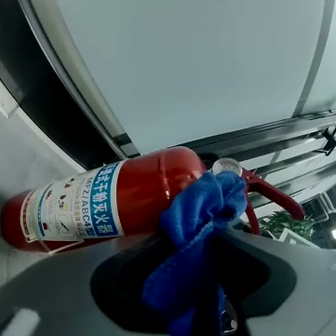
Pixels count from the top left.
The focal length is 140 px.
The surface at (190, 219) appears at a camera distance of 91 mm.
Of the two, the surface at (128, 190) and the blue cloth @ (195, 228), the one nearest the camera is the blue cloth @ (195, 228).
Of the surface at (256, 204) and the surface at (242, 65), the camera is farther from the surface at (256, 204).
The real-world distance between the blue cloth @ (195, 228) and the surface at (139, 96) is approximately 332 mm.
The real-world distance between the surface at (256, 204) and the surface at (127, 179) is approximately 1309 mm.
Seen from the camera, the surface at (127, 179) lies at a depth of 131 mm.
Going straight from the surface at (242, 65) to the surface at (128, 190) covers 373 mm.
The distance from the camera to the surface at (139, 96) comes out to 323 mm.
